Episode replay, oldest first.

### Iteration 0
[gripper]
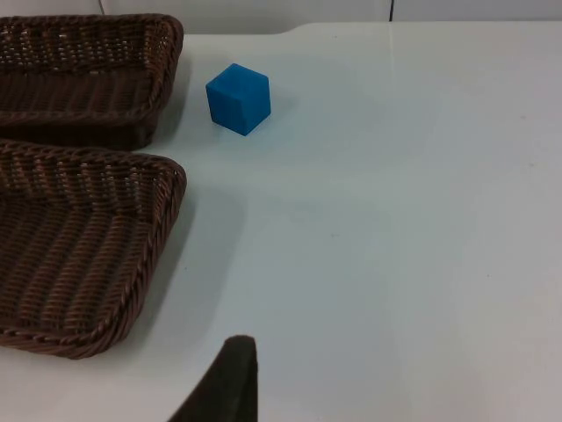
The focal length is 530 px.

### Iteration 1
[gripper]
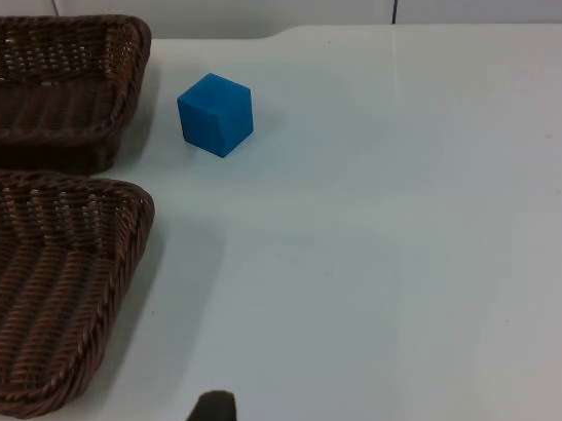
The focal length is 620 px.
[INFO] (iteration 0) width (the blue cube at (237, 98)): 7.6 cm
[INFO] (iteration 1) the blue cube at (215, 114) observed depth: 55.2 cm
